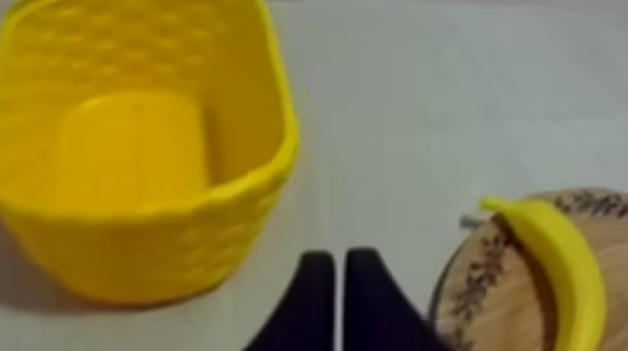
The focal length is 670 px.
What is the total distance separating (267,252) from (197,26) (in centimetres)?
18.4

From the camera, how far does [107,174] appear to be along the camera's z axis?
48.3 centimetres

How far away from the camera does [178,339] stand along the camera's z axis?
1.355 ft

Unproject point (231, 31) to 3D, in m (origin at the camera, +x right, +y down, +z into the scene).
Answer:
(-0.063, -0.109, 0.496)

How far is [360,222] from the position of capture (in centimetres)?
49.8

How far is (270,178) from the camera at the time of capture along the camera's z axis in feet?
1.19

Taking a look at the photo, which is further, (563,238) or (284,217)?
(284,217)

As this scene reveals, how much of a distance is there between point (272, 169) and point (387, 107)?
252 millimetres

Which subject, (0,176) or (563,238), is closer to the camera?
(0,176)

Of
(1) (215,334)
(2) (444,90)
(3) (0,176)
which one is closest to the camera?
(3) (0,176)

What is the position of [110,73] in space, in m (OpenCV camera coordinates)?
(-0.164, -0.082, 0.517)

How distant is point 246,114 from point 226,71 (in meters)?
0.05

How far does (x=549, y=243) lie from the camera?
449 millimetres

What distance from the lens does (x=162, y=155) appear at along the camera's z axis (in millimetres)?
507

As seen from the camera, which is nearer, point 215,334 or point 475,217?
point 215,334

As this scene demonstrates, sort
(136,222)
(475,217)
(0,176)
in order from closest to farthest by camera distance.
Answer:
(136,222) < (0,176) < (475,217)

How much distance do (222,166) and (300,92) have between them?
12.5 centimetres

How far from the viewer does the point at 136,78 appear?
53.0 cm

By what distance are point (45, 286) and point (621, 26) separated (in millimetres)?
695

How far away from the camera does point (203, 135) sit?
0.53m

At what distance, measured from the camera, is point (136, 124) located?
52.0 centimetres

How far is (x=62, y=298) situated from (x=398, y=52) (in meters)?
0.39

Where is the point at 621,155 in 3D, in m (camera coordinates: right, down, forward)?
(0.292, -0.017, 0.584)
